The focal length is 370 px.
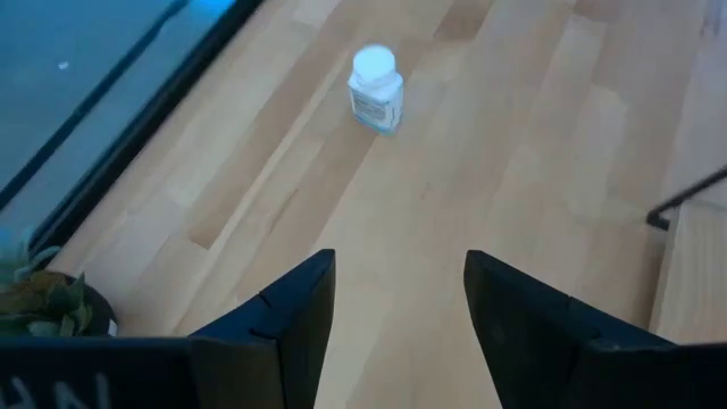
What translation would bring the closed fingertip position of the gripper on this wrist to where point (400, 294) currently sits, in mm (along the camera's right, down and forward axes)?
(21, 61, 230)

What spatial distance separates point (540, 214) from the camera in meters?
0.358

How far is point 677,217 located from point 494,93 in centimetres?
21.2

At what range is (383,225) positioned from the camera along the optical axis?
36.7 centimetres

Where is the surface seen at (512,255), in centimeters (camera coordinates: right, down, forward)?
(13.8, 4.4, 34.5)

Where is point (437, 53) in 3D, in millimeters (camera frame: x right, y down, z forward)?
(87, -188, 448)

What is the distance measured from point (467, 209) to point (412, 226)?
57 millimetres

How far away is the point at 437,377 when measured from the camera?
1.015 ft

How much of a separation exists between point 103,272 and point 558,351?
433 mm

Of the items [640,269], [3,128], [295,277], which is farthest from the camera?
[3,128]

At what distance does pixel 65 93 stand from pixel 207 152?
66.23 inches

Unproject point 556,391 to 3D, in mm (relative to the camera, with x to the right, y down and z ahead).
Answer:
(33, 32, 63)

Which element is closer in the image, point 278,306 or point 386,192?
point 278,306

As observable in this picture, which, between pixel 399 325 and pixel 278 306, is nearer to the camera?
pixel 278 306

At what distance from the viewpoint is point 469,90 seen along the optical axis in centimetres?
42.3

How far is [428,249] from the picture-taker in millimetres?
354

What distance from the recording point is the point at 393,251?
0.355 metres

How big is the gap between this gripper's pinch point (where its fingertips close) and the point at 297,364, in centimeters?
4.6

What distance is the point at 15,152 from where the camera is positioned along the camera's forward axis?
145.4 centimetres

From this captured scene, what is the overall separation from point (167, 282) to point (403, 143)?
28.1 centimetres

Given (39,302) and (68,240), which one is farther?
(68,240)

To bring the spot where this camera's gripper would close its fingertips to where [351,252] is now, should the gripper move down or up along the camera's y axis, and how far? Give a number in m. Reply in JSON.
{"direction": "down", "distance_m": 0.025}

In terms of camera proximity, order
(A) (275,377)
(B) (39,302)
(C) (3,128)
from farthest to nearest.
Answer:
(C) (3,128) → (B) (39,302) → (A) (275,377)

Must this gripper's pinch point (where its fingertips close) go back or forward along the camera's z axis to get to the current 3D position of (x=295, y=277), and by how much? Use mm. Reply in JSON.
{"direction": "back", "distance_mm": 24}

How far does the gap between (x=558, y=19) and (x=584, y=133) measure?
0.169m

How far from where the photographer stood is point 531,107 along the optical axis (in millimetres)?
407

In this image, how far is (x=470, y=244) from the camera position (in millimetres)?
352
